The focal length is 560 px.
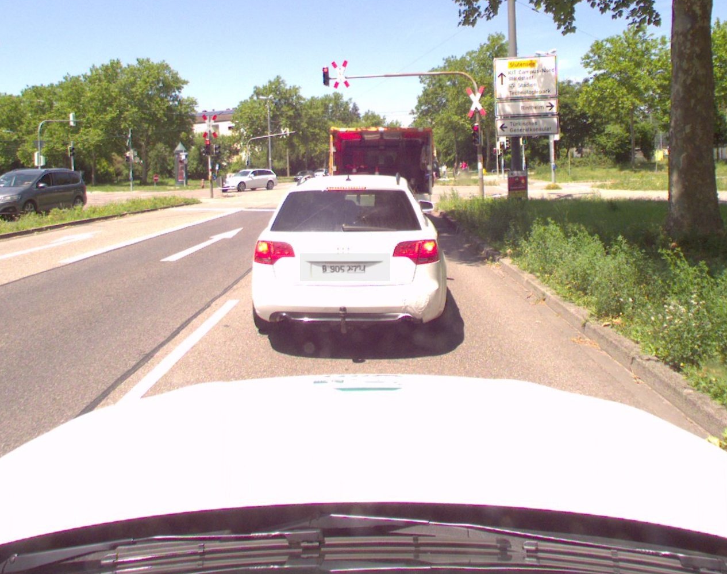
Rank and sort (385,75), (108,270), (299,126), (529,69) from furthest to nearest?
1. (299,126)
2. (385,75)
3. (529,69)
4. (108,270)

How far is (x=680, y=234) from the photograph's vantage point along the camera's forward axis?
787 centimetres

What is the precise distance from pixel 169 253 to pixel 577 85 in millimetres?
63945

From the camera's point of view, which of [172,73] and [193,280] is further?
[172,73]

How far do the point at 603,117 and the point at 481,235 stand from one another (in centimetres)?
5754

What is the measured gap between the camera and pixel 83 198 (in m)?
21.2

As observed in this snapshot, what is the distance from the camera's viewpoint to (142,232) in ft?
44.9

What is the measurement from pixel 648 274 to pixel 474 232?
5972mm

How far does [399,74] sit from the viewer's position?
23.4 m

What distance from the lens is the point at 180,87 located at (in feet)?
226

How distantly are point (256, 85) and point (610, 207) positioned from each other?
222ft

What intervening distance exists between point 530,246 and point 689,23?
3.81 metres

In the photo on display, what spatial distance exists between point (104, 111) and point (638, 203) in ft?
210

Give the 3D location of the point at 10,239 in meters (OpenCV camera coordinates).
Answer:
(-8.27, -1.11, 12.87)

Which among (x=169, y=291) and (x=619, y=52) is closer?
(x=169, y=291)

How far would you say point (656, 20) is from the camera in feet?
31.0

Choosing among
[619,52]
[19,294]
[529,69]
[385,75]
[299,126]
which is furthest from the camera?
[299,126]

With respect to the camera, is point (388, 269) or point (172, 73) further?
point (172, 73)

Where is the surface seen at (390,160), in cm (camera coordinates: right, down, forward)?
(71, -342, 1481)

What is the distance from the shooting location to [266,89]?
7259cm

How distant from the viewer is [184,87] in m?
69.0

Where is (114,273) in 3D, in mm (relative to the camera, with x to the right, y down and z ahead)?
(-3660, -222, 8204)

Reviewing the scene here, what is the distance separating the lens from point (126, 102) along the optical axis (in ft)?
211
